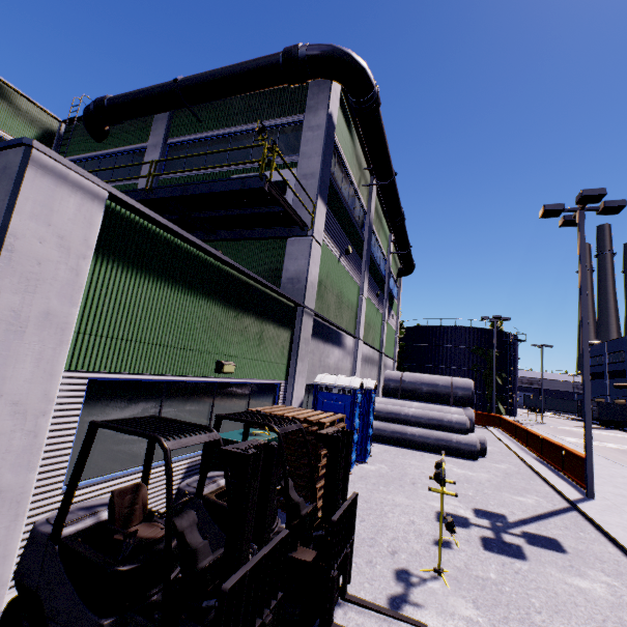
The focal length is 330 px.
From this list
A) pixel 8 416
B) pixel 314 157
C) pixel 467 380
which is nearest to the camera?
pixel 8 416

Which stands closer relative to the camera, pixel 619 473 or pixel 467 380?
pixel 619 473

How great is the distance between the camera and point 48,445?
4.24 meters

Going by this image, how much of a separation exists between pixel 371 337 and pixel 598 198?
13.9m

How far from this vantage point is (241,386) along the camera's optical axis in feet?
27.7

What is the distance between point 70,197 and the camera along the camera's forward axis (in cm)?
413

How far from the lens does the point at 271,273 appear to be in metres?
12.0

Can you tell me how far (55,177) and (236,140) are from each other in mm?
11666

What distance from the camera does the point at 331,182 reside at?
534 inches

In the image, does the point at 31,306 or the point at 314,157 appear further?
the point at 314,157

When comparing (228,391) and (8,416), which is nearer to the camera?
(8,416)

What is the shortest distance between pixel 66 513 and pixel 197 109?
54.7ft

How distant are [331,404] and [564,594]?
268 inches

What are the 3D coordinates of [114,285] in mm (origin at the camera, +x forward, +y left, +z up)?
(4963, 2949, 418)

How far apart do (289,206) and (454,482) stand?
27.3ft

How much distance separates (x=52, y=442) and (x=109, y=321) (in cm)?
167

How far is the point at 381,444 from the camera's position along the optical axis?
15982 millimetres

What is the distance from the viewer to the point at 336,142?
13.9m

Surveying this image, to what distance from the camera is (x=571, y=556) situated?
21.5 feet

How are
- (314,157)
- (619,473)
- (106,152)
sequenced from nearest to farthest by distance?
(314,157) < (619,473) < (106,152)

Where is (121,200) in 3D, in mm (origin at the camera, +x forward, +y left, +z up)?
(4770, 2738, 1618)

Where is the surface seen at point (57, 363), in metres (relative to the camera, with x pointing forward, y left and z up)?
(4.08, 3.11, -0.60)

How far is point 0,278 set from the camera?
11.6ft
